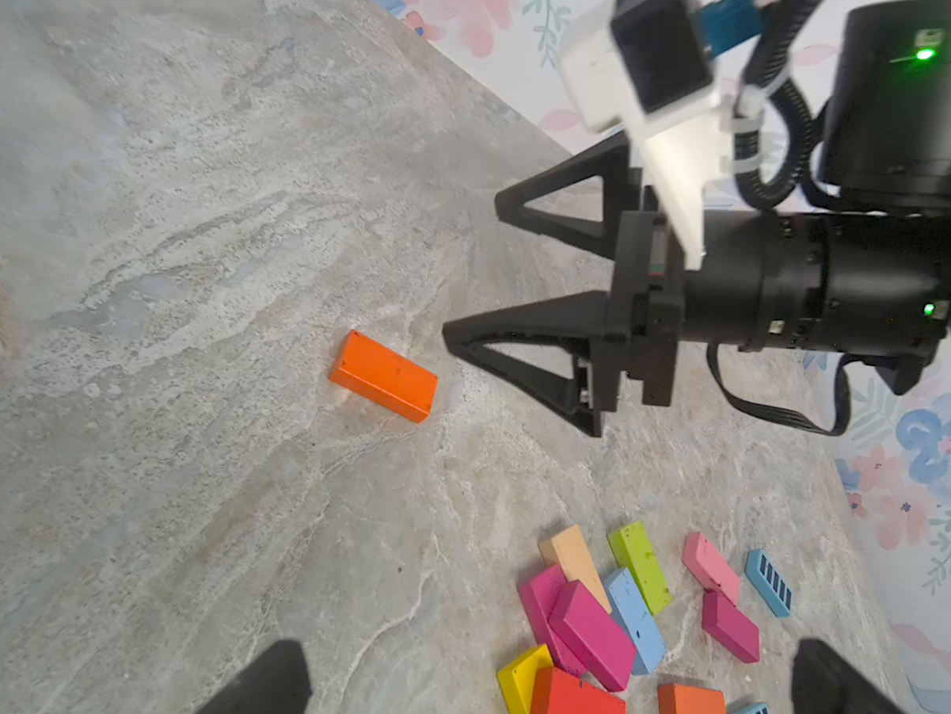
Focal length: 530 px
Query: Closer to the jaws, the orange block at (370, 367) or is it the blue block at (629, 609)?
Result: orange block
Query: Left of the end effector or right of it, where's the green block at (629, 542)?
Result: right
Query: What distance separates the green block at (629, 542) from the camera? Use centimeters. Roughly is fine.
Result: 40
